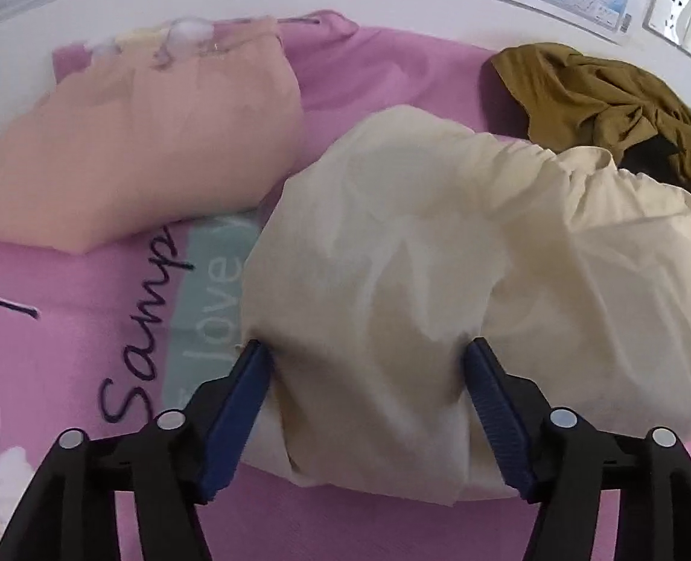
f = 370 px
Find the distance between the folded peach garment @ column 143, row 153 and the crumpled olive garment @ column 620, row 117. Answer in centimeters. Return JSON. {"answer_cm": 43.7}
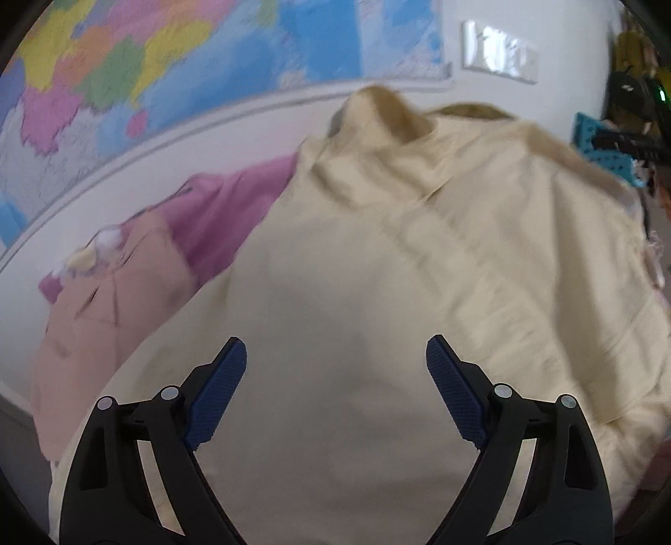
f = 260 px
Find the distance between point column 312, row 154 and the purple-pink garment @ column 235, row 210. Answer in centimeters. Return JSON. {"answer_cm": 11.1}
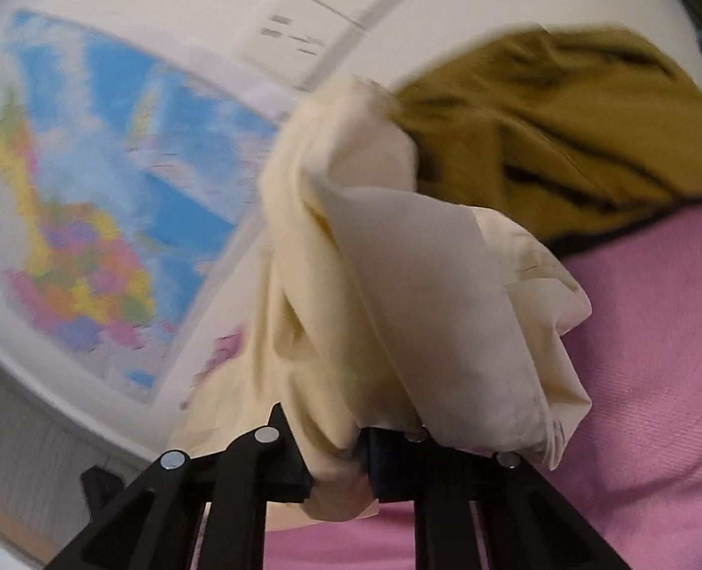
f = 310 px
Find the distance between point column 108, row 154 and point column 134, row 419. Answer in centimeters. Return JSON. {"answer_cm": 97.9}
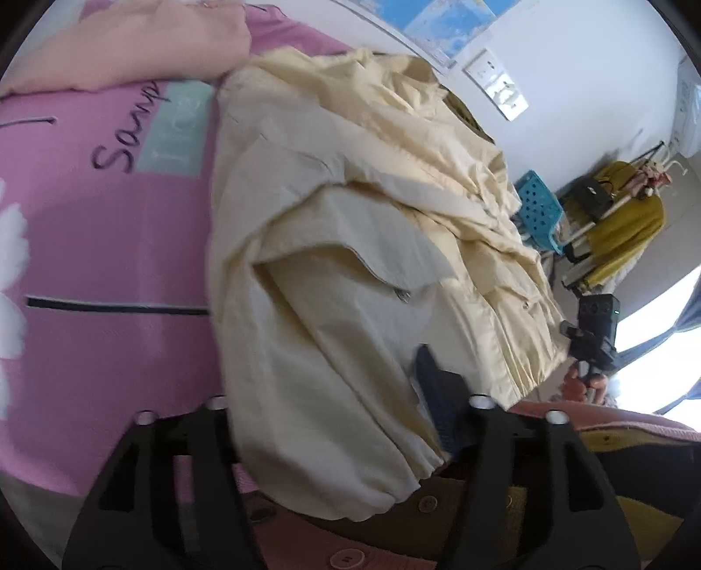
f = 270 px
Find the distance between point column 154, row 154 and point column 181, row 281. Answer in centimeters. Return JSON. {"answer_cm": 9.6}
